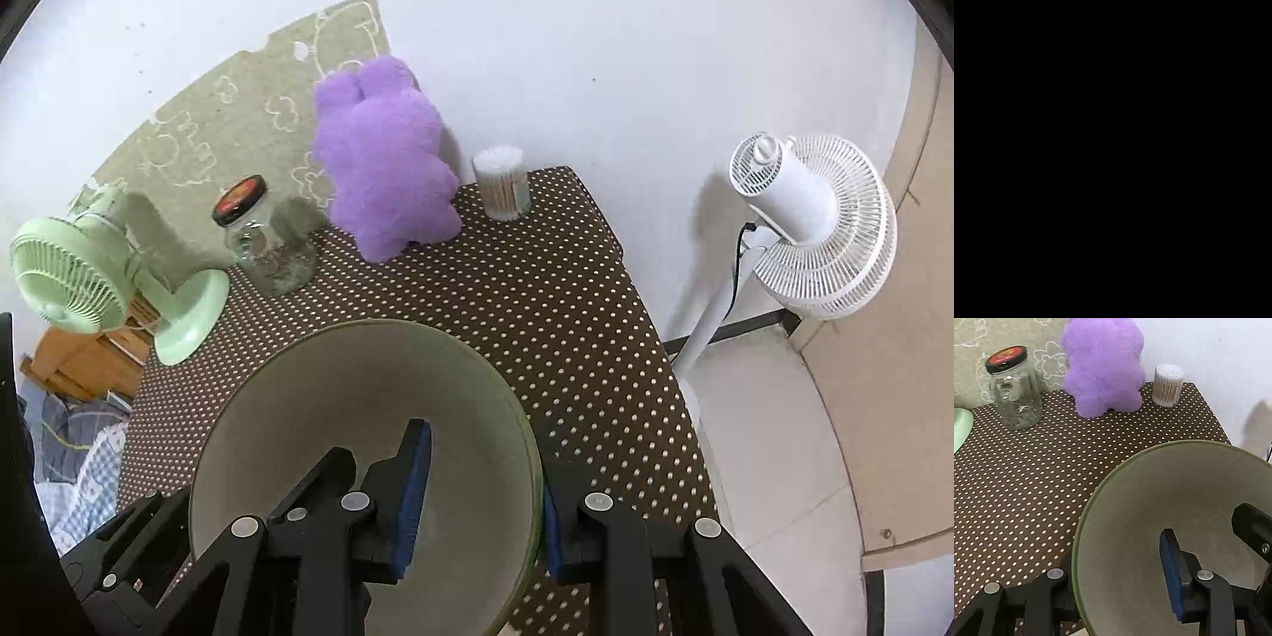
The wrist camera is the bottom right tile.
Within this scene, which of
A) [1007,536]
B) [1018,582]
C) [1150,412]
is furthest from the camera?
[1150,412]

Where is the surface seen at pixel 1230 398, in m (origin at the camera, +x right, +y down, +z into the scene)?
(0.330, -0.224, 0.517)

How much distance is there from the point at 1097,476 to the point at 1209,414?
25.9cm

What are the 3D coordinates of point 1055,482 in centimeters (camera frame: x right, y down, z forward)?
(-8.3, 0.8, 30.1)

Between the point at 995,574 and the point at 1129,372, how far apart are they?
35.5cm

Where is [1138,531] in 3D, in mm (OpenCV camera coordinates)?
(13, 29, 112)

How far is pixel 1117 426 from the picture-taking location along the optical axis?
14.28 inches

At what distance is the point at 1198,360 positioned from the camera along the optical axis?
0.414 metres

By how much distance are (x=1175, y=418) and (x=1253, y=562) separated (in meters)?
0.318

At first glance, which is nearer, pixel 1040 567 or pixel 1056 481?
pixel 1040 567

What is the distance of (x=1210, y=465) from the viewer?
0.113m

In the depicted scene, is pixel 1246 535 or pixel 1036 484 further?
pixel 1036 484

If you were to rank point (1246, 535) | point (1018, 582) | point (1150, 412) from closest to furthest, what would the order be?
1. point (1246, 535)
2. point (1018, 582)
3. point (1150, 412)

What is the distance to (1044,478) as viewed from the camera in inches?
12.00

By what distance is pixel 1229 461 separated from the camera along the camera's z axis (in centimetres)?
11.0

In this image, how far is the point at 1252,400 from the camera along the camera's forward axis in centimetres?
52.6

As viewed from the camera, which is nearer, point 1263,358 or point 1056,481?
point 1056,481

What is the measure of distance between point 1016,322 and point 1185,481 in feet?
1.334

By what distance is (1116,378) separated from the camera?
1.044 feet

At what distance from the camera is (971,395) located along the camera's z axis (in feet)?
1.304

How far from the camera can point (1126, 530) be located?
0.105 m

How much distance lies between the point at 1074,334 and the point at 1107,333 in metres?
0.053

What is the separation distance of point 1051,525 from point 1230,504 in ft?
0.716
